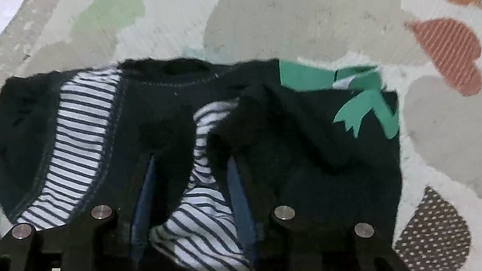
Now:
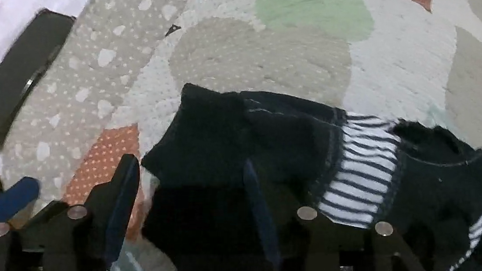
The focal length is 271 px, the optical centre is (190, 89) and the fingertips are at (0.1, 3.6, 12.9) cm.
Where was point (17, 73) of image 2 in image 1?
out of view
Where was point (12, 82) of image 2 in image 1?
out of view
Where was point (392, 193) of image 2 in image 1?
[116, 108]
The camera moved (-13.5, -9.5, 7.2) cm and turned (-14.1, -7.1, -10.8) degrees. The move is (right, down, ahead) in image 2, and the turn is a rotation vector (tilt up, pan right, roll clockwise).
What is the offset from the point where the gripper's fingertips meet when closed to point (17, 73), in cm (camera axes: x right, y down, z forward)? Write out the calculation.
In image 1: out of view, so can't triangulate
Depth by eye: about 24.0 cm
Right of the camera: about -18.0 cm
Down from the camera: about -1.7 cm
Offset = (right, down, depth) - fingertips = (-18.0, -1.7, 24.0) - (0.1, 3.6, 12.9) = (-18.1, -5.3, 11.1) cm
Between the fingers? no
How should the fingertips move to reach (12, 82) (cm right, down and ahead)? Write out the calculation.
In image 1: out of view, so can't triangulate
Depth by eye: about 23.6 cm
Right of the camera: about -18.3 cm
Down from the camera: about -0.7 cm
Offset = (right, down, depth) - fingertips = (-18.3, -0.7, 23.6) - (0.1, 3.6, 12.9) = (-18.4, -4.3, 10.7) cm
Between the fingers? no
